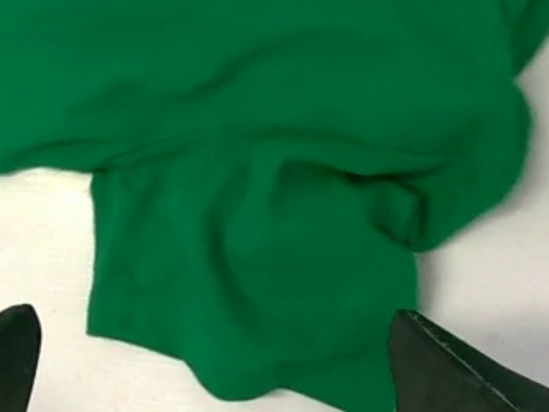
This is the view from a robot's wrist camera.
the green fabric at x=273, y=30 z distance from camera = 0.286 meters
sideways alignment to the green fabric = right by 0.020 meters
